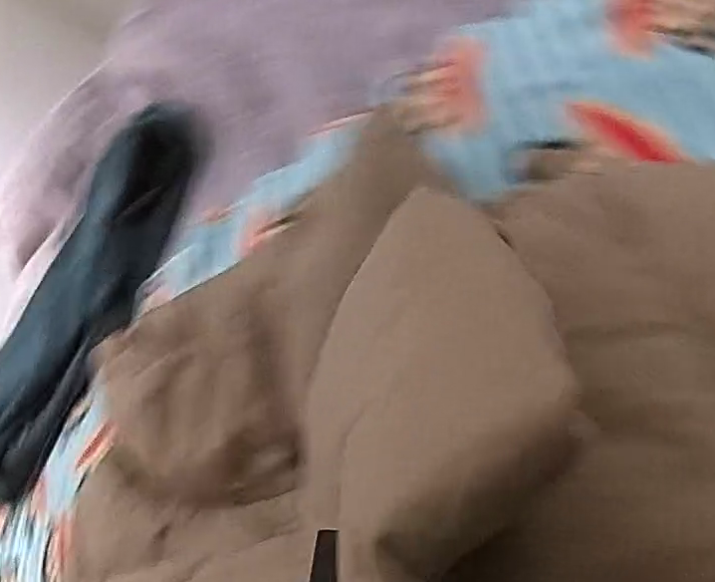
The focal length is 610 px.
Give the depth of point (468, 142) relative to the camera. 30.4cm.
Please tell me whether point (46, 406) or point (212, 514) is farther from the camera. Point (46, 406), it's more distant.
Work out how far point (680, 283) is from the camera's viewpoint. About 16.8cm.
Report the depth value at point (15, 56). Approximately 231.2cm.
Measure how far point (212, 514) and point (46, 406) are from each other. It's about 37.6cm.
Which is closer to where the photo was taken from, point (600, 12) or point (34, 117)? point (600, 12)
